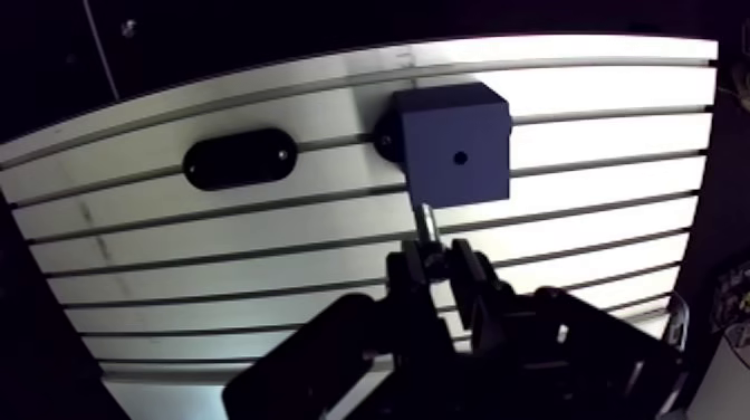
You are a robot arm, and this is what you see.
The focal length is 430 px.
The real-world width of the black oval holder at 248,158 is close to 4.4 cm.
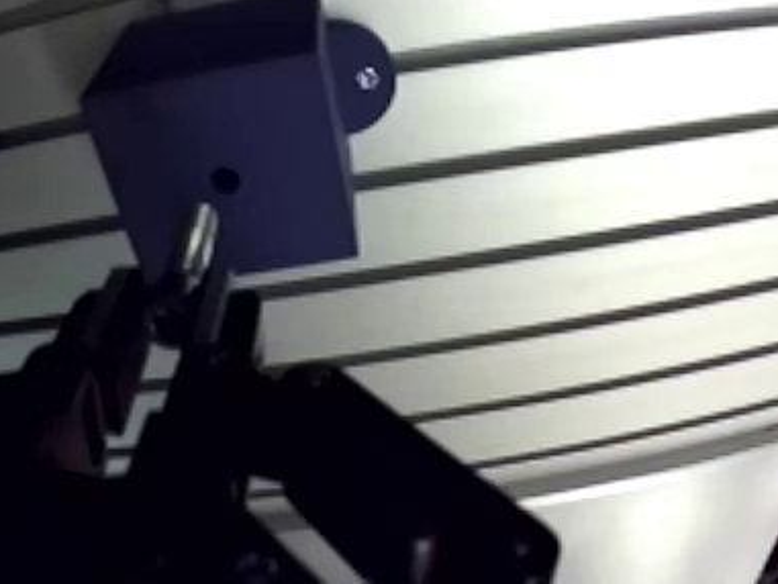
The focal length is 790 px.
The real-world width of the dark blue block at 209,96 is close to 7.6 cm.
